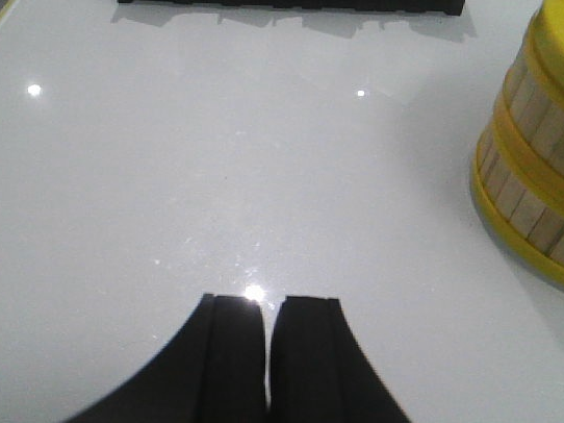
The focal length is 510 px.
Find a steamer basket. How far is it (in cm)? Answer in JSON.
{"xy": [537, 163], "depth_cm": 33.1}
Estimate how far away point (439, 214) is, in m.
0.400
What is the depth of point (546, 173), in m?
0.326
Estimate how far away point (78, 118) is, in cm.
47.1
